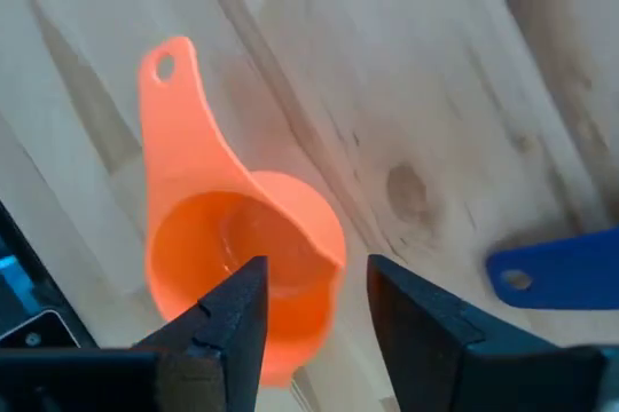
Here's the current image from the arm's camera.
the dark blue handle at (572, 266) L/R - right
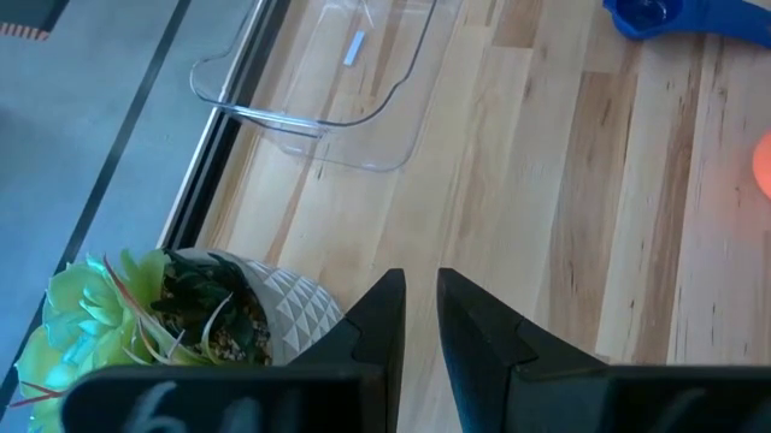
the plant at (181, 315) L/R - left
